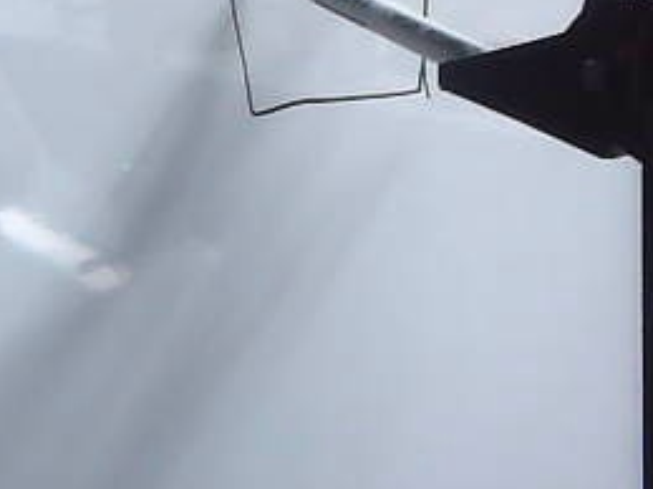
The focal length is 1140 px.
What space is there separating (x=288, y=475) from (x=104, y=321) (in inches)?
6.22

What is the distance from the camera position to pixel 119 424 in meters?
0.551

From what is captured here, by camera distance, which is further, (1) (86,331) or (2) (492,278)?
(2) (492,278)

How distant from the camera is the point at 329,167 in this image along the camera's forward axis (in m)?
0.589

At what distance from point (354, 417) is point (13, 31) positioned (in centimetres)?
30.2

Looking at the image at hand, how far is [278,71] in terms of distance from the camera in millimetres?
552

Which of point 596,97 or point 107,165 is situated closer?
point 596,97

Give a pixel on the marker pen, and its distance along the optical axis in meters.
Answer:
(371, 11), 0.492 meters

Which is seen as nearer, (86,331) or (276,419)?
(86,331)

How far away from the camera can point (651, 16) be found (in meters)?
0.405

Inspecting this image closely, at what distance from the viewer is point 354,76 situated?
0.582 meters

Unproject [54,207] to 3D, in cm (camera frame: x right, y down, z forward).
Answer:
(-11.9, -1.5, 49.4)

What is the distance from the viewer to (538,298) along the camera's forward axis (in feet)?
2.362

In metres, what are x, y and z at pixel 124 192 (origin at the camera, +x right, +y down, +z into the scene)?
(-0.091, -0.023, 0.515)

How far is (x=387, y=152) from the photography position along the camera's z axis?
2.002 feet

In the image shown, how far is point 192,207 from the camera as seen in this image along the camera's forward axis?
54.2 cm

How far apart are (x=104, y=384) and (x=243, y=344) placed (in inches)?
3.12

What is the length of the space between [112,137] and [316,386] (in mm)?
196
